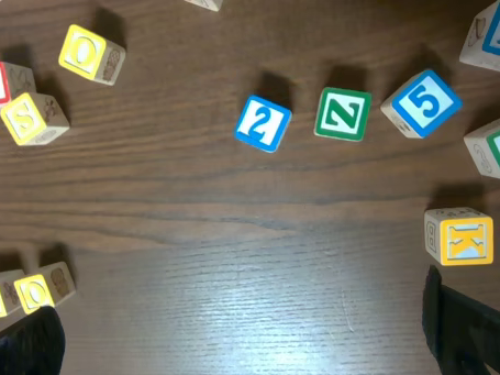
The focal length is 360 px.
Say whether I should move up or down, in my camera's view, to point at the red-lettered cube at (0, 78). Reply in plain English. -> Move up in the image.
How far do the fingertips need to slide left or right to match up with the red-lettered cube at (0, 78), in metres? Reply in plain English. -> Estimate: 0.172 m left.
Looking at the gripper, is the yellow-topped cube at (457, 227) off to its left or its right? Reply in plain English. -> Right!
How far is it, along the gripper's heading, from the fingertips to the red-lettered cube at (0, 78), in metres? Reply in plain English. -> Roughly 0.199 m.
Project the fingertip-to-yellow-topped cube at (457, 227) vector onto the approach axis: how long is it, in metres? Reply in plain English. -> I'd say 0.123 m.
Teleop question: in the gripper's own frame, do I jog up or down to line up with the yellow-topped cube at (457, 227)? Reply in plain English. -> You'd move down.
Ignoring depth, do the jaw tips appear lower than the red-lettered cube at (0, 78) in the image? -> Yes.
